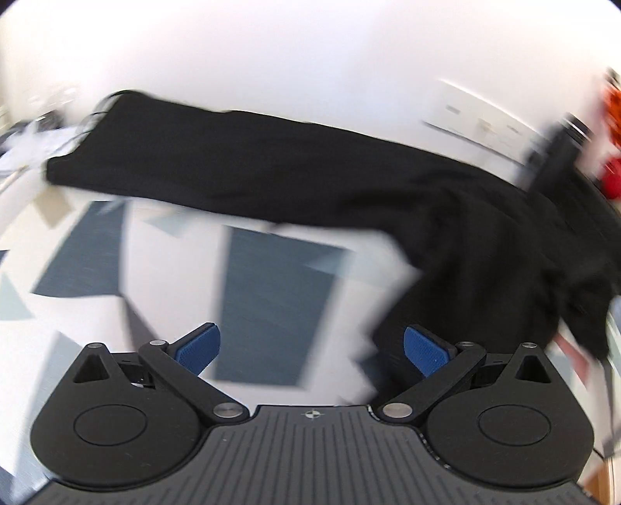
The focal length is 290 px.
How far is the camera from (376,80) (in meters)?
0.404

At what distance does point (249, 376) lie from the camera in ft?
0.579

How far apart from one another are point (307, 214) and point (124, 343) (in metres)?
0.200

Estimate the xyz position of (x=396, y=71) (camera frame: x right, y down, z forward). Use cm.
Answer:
(13.9, -30.6, 39.2)

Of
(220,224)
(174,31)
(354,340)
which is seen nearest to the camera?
(354,340)

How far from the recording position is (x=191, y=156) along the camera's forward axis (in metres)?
0.318

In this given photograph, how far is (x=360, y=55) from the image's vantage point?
37.3 cm

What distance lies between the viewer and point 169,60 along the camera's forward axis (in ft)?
1.118

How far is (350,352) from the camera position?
20.6 cm

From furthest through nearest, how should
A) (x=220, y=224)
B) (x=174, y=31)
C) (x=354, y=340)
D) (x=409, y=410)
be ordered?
1. (x=174, y=31)
2. (x=220, y=224)
3. (x=354, y=340)
4. (x=409, y=410)

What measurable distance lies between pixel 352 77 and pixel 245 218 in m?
0.312

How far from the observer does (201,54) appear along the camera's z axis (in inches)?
13.60

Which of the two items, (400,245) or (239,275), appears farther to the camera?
(400,245)

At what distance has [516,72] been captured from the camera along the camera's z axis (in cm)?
36.9

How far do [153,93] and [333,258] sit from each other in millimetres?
411

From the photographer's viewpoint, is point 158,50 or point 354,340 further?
point 158,50

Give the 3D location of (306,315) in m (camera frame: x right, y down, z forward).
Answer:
(-0.004, 0.045, 0.217)

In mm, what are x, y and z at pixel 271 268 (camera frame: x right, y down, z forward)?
(-34, 10, 239)

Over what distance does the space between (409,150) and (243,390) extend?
0.451 m

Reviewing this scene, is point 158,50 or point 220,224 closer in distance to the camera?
point 220,224

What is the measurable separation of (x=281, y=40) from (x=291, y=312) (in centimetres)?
39.4

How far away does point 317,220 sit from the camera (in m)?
0.280

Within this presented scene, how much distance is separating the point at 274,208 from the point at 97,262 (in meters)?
0.178
